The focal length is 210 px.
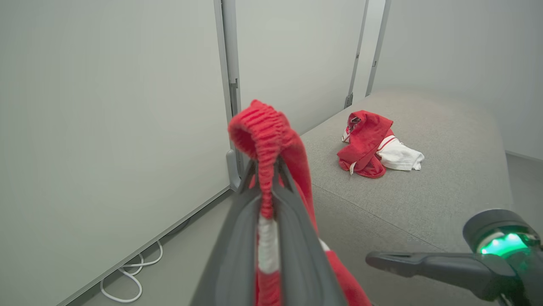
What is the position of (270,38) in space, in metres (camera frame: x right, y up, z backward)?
(-0.002, 0.403, -0.771)

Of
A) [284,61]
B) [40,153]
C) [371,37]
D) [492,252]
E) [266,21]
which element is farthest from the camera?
[371,37]

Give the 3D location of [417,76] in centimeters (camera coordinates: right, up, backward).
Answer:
(86.3, 41.1, -120.1)

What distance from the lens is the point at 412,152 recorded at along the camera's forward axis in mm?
487

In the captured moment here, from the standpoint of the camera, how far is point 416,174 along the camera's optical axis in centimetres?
47.2

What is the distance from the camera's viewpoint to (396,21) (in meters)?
1.157

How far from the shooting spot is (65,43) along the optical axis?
0.367 metres

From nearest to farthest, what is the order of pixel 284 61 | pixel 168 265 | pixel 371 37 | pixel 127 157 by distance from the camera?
1. pixel 127 157
2. pixel 168 265
3. pixel 284 61
4. pixel 371 37

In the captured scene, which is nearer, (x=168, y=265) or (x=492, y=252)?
(x=492, y=252)

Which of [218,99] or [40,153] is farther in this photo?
[218,99]

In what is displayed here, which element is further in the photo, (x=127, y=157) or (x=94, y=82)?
(x=127, y=157)

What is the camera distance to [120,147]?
1.644 feet

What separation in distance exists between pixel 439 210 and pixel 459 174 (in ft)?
0.500

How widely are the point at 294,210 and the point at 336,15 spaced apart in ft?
4.093

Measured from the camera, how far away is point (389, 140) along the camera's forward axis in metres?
0.515

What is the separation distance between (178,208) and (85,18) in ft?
1.844

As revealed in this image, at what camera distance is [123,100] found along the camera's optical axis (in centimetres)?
47.6

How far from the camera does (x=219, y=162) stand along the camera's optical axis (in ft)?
2.579

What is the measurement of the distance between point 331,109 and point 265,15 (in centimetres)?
85.6

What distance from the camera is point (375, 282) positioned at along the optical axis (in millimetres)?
427

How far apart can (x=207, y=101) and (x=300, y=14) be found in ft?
1.804

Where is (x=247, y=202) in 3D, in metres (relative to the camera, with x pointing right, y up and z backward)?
(-0.009, -0.020, -0.075)

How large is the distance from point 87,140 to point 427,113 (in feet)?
3.413
